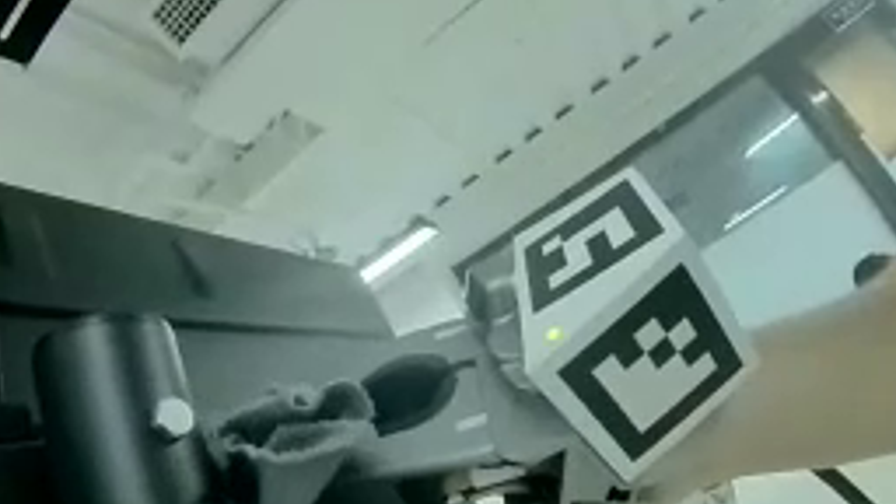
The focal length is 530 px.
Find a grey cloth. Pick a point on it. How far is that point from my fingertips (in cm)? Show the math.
Where the fingertips would meet: pixel (439, 499), depth ≈ 11.0 cm
Grey cloth: pixel (281, 446), depth ≈ 17.9 cm
Forward = object depth - fingertip depth = 17.9 - 11.0 = 6.9 cm
Right of the fingertips ≈ -5.1 cm
Down from the fingertips ≈ 1.4 cm
Distance = √(forward² + right² + down²) = √(6.9² + (-5.1)² + 1.4²) = 8.7 cm
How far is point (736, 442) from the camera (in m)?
0.185
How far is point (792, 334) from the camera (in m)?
0.186
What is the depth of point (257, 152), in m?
2.226
